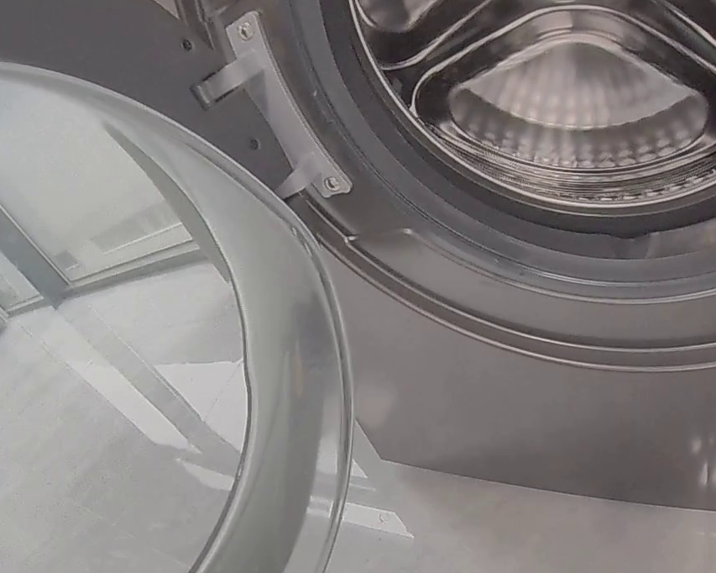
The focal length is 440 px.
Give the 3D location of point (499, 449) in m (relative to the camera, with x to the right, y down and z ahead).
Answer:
(0.155, 0.168, 0.441)

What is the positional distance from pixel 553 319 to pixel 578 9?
336mm

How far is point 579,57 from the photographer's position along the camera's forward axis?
1.450 feet

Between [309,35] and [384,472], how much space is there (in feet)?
1.743

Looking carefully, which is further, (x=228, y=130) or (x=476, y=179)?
(x=476, y=179)

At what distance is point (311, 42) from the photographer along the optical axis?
0.244m

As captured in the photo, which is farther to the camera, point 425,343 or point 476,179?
point 425,343

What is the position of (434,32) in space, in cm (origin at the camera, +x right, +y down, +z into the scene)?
(9.3, -29.2, 48.4)

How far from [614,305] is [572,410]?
0.392 feet

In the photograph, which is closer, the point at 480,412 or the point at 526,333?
the point at 526,333

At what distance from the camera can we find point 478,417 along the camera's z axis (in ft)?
1.375

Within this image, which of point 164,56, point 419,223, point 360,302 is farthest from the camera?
point 360,302

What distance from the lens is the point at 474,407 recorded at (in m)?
0.407

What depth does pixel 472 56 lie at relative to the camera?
0.487 meters

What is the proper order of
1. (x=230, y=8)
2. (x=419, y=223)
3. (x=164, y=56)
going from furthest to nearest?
(x=419, y=223), (x=230, y=8), (x=164, y=56)

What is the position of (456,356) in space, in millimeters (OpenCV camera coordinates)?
(85, 58, 372)

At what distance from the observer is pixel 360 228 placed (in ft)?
1.087

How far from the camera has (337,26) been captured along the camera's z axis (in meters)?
0.248

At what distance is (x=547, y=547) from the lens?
1.369 feet

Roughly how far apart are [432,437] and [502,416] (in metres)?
0.105

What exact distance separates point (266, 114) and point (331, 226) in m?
0.096

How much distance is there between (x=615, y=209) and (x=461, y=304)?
5.30 inches

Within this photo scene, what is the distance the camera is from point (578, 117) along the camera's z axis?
471mm
